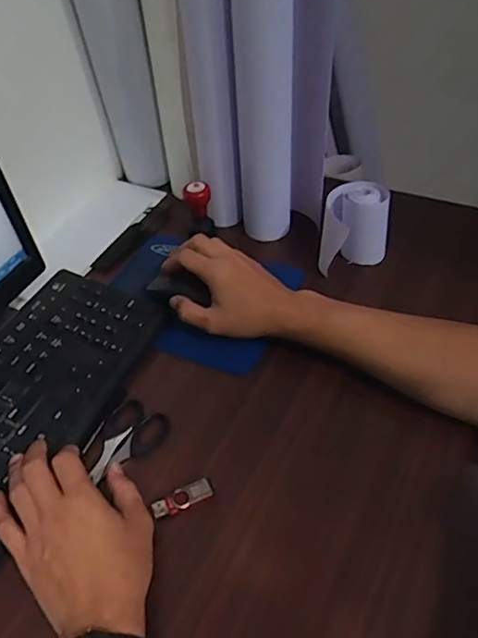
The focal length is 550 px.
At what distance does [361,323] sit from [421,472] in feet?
0.478

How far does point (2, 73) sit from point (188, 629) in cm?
75.6

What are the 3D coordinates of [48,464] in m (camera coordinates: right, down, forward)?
(-0.150, 0.115, 0.424)

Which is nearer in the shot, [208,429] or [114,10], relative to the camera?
[208,429]

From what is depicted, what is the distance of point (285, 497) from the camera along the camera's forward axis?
46.3cm

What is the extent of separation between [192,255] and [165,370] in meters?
0.126

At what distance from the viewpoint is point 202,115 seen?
2.191ft

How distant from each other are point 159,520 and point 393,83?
0.806 metres

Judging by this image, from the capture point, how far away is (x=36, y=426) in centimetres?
50.0

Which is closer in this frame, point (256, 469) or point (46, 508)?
point (46, 508)

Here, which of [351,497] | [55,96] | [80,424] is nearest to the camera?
[351,497]

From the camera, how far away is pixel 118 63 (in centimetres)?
70.2

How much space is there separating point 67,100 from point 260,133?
0.305m

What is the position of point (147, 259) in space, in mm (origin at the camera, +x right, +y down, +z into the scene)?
(-118, -76, 702)

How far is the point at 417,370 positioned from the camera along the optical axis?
0.497m

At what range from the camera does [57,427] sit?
50.2 cm

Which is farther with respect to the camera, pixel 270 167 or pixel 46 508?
pixel 270 167

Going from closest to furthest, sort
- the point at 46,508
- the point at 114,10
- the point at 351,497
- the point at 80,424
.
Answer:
the point at 46,508 → the point at 351,497 → the point at 80,424 → the point at 114,10

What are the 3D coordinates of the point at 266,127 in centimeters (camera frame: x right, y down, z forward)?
(3.3, -22.7, 65.4)

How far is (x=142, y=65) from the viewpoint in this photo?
0.693 meters

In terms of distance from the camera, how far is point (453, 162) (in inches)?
45.66

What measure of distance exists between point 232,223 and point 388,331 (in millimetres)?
317

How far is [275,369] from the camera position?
1.847ft
